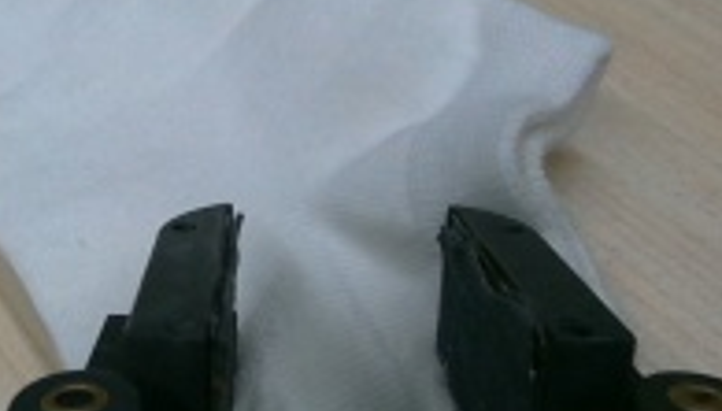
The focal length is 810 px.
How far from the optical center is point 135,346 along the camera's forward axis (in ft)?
0.223

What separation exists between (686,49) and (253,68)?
0.073 m

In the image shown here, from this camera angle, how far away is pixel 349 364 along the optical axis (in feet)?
0.309

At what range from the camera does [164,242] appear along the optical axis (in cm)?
8.3

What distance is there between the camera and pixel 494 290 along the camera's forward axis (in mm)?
80

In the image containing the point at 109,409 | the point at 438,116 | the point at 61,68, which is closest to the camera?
the point at 109,409

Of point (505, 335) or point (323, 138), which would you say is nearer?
point (505, 335)

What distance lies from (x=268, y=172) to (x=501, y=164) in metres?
0.031

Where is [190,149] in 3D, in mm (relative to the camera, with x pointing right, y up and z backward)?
(-25, 8, -116)

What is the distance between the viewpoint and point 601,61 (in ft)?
0.351

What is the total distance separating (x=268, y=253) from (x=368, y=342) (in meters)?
0.017

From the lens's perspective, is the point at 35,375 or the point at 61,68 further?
the point at 61,68

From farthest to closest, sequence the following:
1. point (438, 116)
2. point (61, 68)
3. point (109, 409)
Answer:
point (61, 68) → point (438, 116) → point (109, 409)

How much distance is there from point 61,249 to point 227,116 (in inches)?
1.22

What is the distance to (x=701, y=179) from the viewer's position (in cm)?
12.9

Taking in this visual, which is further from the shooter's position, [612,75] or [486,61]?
[612,75]

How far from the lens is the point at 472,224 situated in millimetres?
92

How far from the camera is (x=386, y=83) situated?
111 millimetres

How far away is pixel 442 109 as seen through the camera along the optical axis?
0.347ft

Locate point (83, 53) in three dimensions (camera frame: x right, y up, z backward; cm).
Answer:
(-4.7, 2.6, -13.3)

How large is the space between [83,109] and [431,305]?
65 millimetres

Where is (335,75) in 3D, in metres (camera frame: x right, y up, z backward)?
(-0.004, 0.018, -0.115)

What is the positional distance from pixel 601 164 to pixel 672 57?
0.025m
